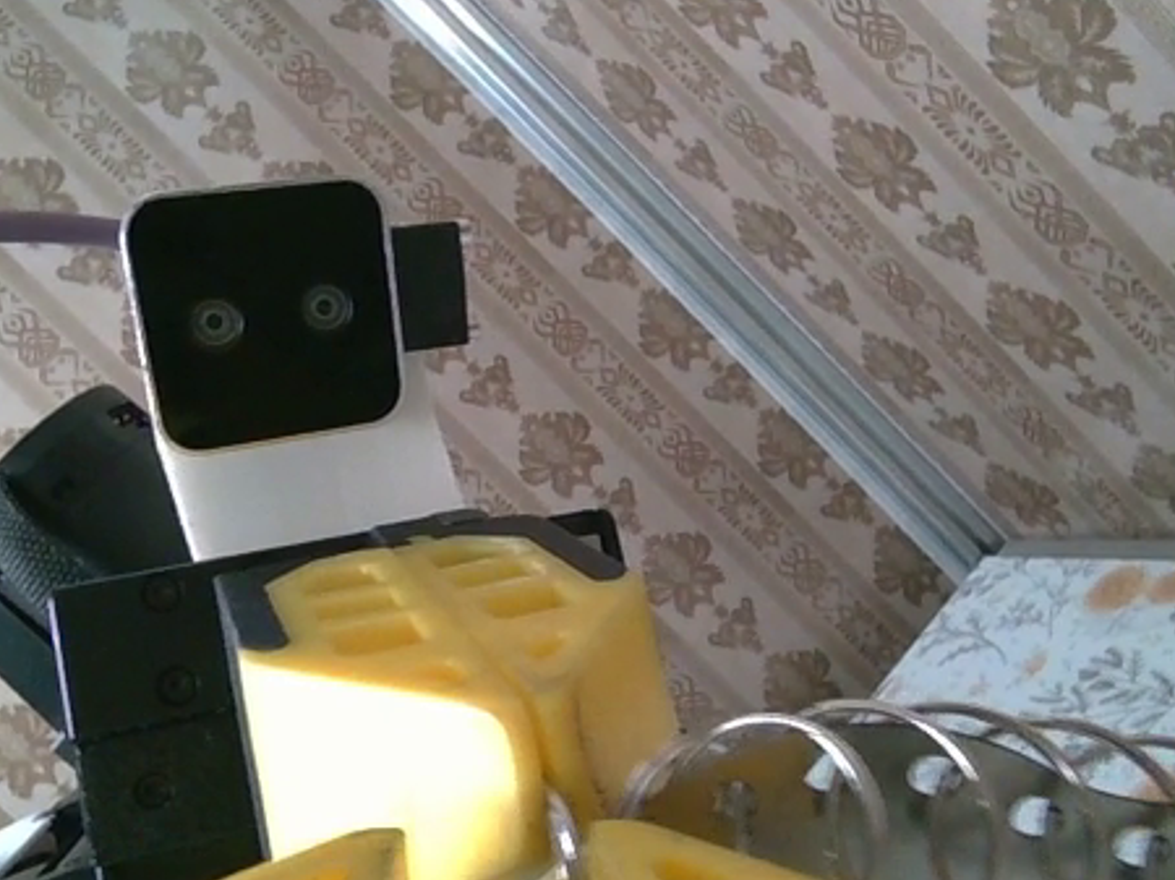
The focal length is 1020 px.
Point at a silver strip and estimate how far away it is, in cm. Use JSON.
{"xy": [601, 168], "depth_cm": 78.6}
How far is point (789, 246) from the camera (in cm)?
72.1
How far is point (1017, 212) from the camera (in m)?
0.542
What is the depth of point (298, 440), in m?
0.179
